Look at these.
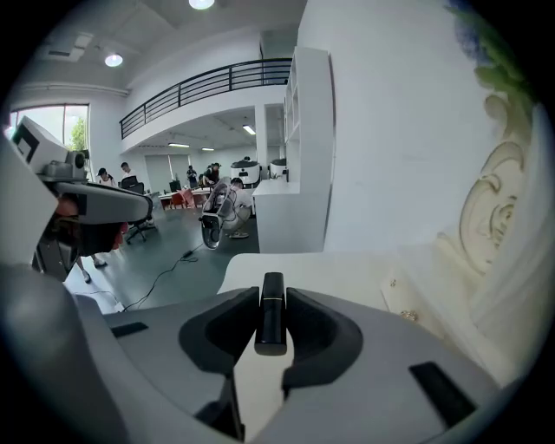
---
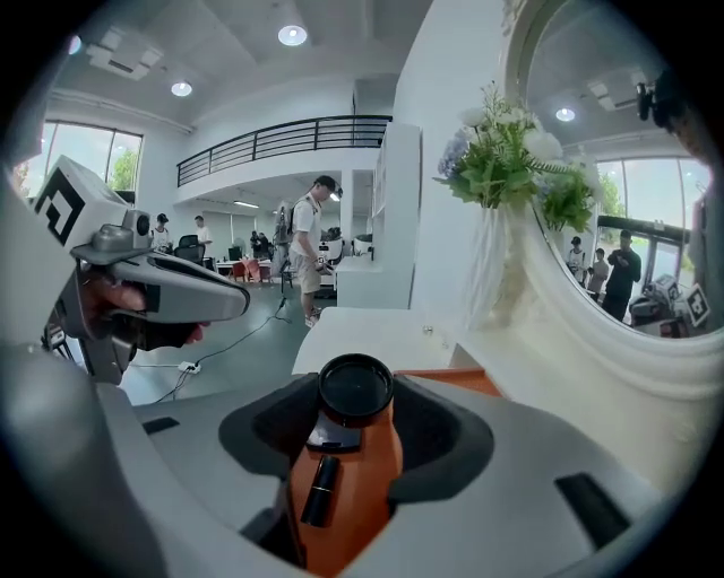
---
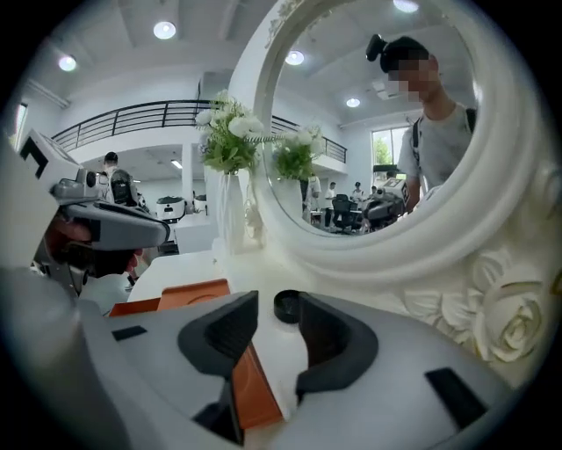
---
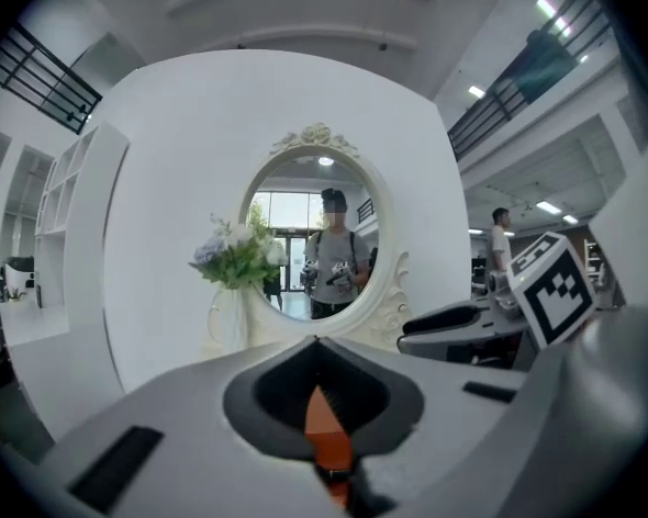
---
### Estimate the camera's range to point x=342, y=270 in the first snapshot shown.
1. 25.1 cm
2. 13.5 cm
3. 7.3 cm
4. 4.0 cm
1

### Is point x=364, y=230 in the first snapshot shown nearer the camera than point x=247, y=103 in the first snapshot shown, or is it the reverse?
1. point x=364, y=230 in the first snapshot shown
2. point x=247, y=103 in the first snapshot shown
1

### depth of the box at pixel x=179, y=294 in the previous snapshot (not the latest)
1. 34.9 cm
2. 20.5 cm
2

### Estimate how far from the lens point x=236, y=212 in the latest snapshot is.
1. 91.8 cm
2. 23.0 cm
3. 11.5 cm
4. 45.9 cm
4

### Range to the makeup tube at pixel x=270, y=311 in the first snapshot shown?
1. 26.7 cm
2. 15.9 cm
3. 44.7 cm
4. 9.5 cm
4

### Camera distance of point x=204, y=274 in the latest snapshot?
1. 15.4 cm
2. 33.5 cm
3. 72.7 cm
2

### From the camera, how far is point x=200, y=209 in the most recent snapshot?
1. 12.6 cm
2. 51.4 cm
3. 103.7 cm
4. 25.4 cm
2

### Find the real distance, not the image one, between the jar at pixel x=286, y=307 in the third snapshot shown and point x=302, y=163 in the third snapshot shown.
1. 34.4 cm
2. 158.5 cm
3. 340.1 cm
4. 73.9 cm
1

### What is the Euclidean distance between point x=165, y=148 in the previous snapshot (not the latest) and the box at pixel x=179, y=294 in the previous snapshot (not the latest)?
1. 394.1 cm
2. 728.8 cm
1

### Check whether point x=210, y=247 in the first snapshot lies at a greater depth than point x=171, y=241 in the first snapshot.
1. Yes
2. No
2

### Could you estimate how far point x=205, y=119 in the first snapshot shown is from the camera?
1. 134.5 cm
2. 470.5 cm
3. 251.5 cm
3

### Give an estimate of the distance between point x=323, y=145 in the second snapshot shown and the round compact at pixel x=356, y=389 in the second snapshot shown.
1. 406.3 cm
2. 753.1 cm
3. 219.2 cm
1

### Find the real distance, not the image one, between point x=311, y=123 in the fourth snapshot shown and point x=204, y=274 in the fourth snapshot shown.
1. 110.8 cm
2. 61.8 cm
2

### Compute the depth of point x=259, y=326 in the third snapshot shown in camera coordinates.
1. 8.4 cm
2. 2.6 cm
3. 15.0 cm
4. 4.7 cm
3

